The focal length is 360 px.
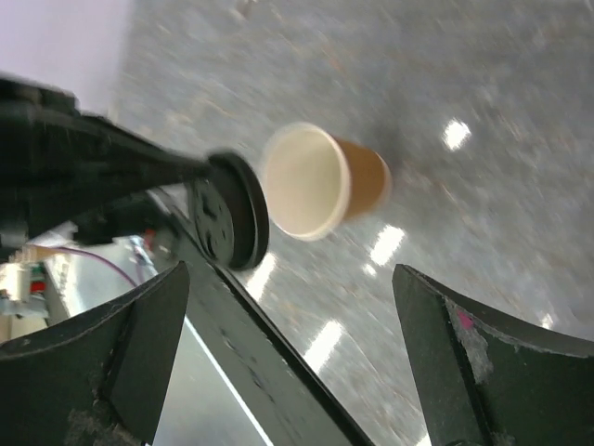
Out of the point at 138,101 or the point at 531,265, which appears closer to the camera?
the point at 531,265

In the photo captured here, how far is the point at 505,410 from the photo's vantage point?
0.07 m

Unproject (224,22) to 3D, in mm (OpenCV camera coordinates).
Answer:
(-92, -261, 468)

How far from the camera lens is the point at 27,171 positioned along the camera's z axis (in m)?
0.14

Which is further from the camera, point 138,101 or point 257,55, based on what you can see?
point 138,101

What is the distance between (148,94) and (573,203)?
615mm

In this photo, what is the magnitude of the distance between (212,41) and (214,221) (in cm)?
34.9

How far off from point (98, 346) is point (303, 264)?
0.34m

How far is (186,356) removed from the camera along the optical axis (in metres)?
0.60

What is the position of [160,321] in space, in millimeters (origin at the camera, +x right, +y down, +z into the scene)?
(-44, 31, 117)

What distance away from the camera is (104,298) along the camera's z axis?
2.726ft

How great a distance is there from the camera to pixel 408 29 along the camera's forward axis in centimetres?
30.8

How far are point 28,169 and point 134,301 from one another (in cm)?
7.9

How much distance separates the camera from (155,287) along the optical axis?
0.12 metres

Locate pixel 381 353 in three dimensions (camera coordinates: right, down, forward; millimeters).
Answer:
(85, 127, 355)

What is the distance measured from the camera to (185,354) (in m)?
0.61

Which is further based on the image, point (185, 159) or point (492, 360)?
point (185, 159)

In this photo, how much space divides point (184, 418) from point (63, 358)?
66.0 centimetres

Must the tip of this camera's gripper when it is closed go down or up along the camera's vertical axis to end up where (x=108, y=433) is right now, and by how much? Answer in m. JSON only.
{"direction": "down", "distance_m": 0.029}

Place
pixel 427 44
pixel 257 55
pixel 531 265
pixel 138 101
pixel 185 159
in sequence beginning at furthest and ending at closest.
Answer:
pixel 138 101 → pixel 257 55 → pixel 427 44 → pixel 531 265 → pixel 185 159

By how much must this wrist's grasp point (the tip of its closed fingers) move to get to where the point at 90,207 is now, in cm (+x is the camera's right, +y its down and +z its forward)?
(-9.5, -2.8, 2.1)

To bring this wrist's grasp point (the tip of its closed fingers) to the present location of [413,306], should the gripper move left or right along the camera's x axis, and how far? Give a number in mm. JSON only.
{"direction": "right", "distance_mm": 43}

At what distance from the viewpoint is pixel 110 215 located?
57.0 centimetres

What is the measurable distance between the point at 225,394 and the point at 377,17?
52.2cm

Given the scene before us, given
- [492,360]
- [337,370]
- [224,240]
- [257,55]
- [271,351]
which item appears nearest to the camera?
[492,360]

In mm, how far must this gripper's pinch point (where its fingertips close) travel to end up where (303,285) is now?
272

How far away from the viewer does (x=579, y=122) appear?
238 mm
